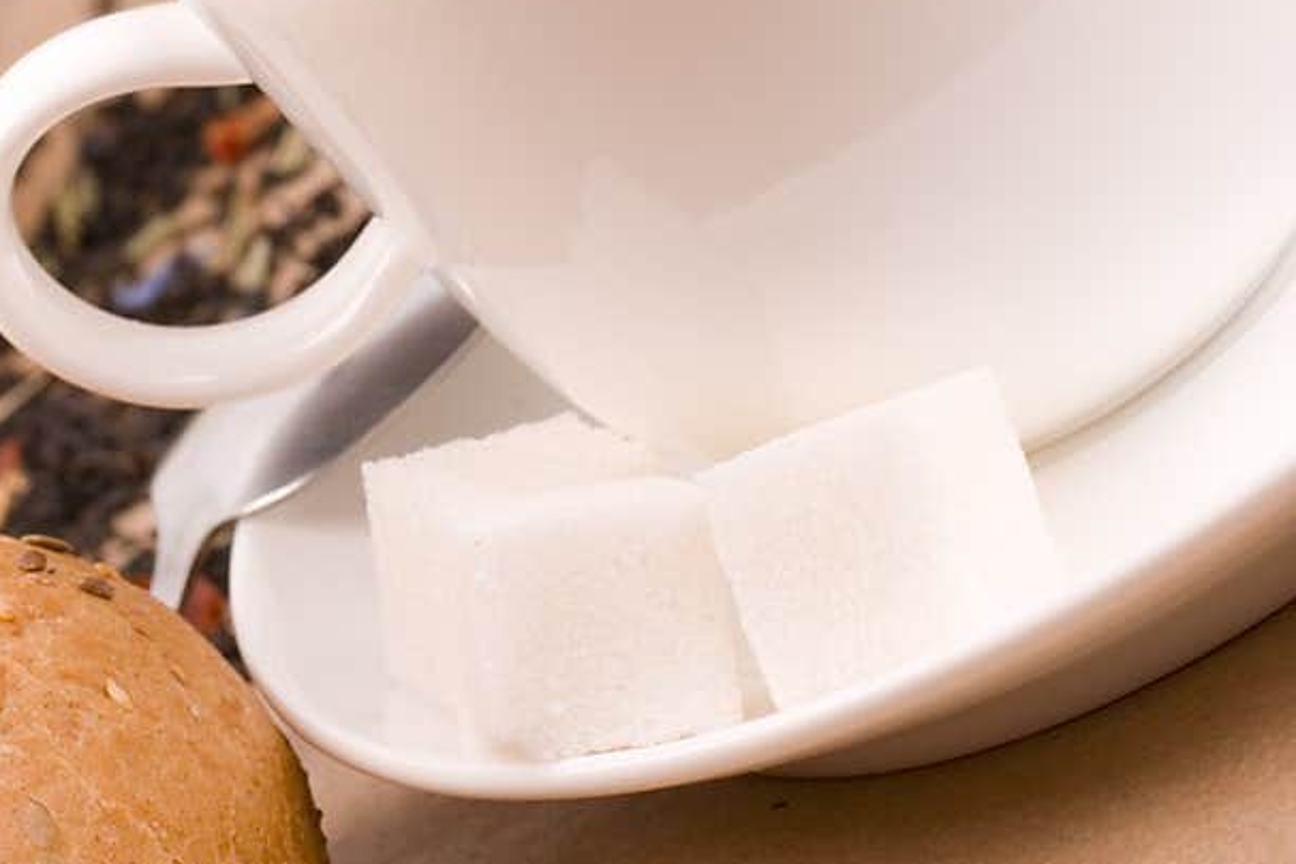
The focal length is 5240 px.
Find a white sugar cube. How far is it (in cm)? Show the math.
Pixel: (882, 537)
Opposite edges: (738, 606), (1027, 465)
Size in the image = sqrt((1027 - 738)**2 + (606 - 465)**2) = 322 px
True size ~ 2.2 cm
Depth = focal length * true size / size in the image = 5240 * 2.2 / 322 = 35.8 cm
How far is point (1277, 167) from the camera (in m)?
0.36
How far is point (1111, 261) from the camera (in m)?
0.36
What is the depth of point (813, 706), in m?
0.34
